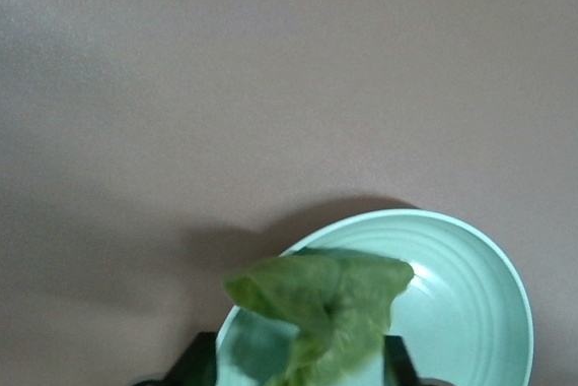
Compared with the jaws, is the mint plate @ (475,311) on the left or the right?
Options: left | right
right
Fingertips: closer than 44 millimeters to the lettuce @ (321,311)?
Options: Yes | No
Yes
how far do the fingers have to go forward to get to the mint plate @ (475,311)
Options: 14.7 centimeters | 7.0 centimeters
7.0 centimeters
